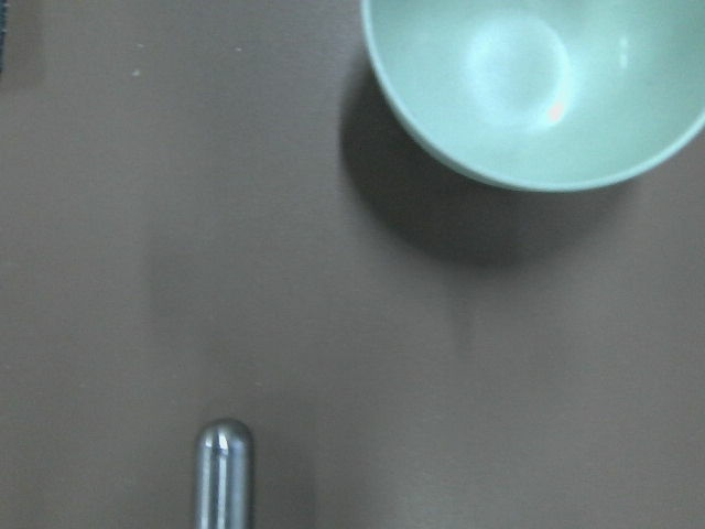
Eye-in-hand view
How much distance separates the camera from the spot at [73, 97] (inches)?
roughly 9.0 inches
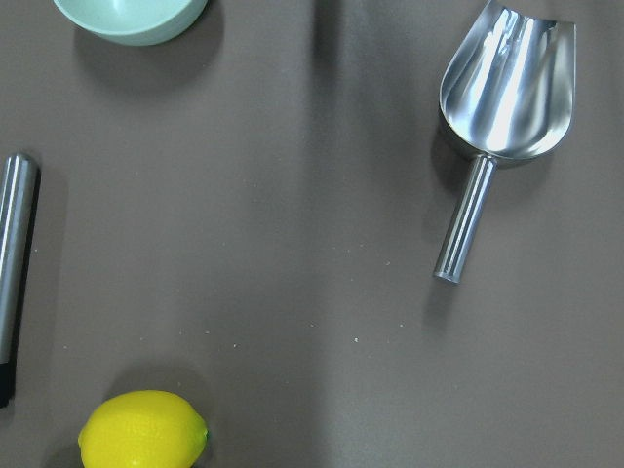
How much distance separates the camera from the spot at [149, 454] (inches)?
roughly 11.7 inches
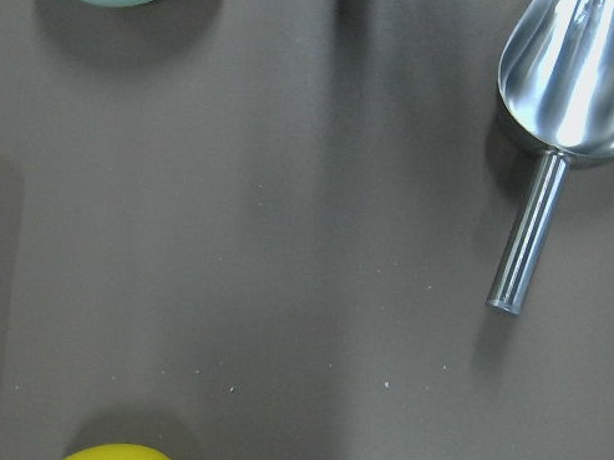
How much distance separates the camera from the spot at [233, 244] (inches)?
roughly 14.7 inches
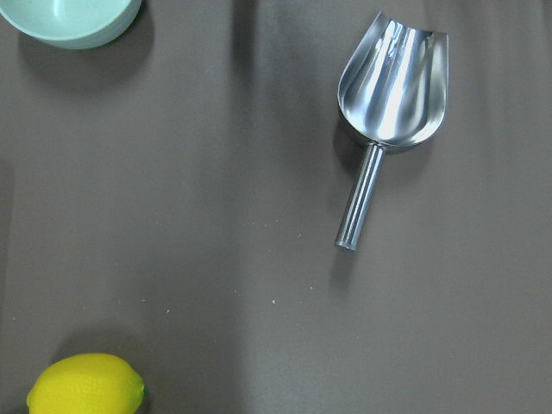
How much distance separates the camera from the spot at [423, 236] (inches)?
roughly 14.7 inches
